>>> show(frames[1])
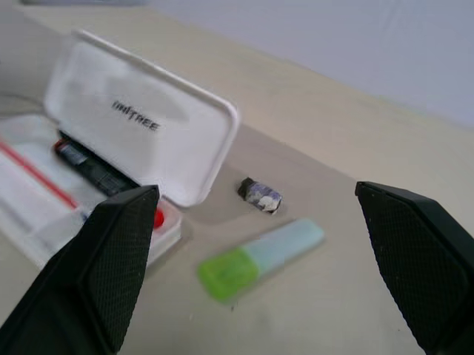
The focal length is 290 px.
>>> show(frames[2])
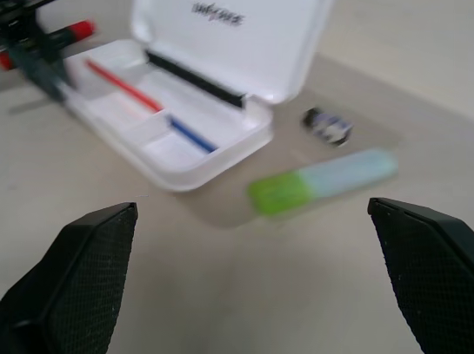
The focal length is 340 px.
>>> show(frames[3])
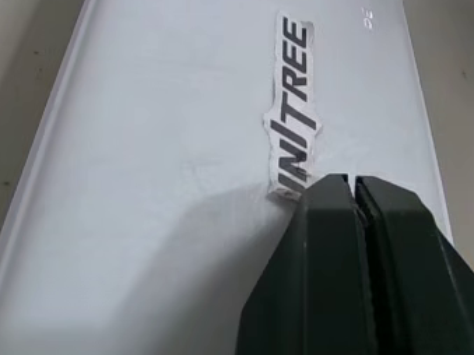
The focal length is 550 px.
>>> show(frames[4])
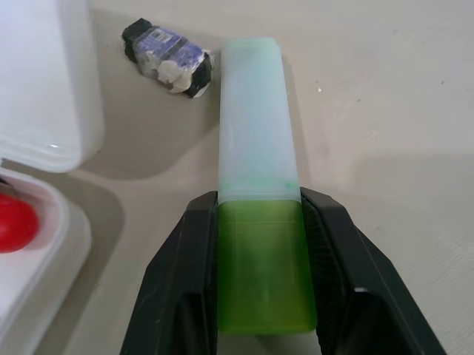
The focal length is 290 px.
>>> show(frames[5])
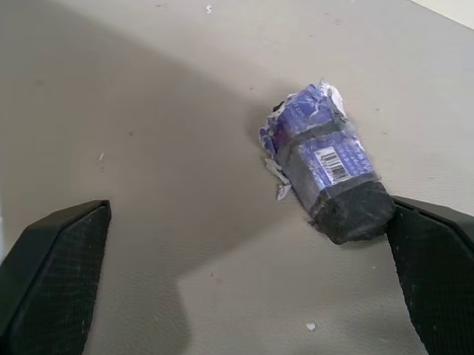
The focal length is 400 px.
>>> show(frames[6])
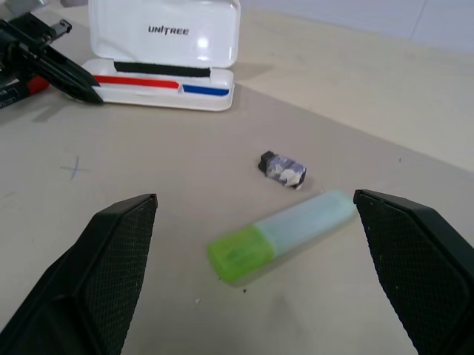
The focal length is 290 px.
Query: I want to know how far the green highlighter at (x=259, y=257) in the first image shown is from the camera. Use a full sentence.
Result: Along the camera's viewing axis, the green highlighter at (x=259, y=257) in the first image shown is 8.0 inches out.
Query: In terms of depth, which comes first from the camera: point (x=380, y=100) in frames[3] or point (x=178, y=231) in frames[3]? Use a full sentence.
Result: Checking point (x=380, y=100) in frames[3] against point (x=178, y=231) in frames[3], the one with less depth is point (x=178, y=231) in frames[3].
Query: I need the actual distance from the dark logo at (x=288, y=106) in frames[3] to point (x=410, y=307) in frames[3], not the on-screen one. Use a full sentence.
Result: Between the dark logo at (x=288, y=106) in frames[3] and point (x=410, y=307) in frames[3], the distance is 2.5 inches.
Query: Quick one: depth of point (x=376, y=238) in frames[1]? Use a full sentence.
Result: Point (x=376, y=238) in frames[1] lies at roughly 3.5 inches from the camera.
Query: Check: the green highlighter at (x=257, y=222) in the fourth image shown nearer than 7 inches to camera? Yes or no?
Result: yes
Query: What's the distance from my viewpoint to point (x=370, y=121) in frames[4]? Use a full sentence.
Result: The z-distance from the camera to point (x=370, y=121) in frames[4] is 5.0 inches.
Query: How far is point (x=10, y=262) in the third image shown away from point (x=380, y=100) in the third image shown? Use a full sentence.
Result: Between point (x=10, y=262) in the third image shown and point (x=380, y=100) in the third image shown, the distance is 3.6 inches.
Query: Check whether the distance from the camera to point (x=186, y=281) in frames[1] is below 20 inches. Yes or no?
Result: yes
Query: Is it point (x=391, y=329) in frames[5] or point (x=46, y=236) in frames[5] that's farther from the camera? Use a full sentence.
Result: Between point (x=391, y=329) in frames[5] and point (x=46, y=236) in frames[5], the greater distance from the camera belongs to point (x=391, y=329) in frames[5].
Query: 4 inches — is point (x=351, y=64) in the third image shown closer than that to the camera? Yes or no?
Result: no
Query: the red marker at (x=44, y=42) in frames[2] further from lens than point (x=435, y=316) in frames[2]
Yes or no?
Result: yes
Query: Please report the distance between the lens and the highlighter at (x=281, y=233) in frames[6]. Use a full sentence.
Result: The range from the camera to the highlighter at (x=281, y=233) in frames[6] is 7.4 inches.
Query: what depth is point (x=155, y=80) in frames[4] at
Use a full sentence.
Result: Point (x=155, y=80) in frames[4] is at a depth of 5.5 inches.
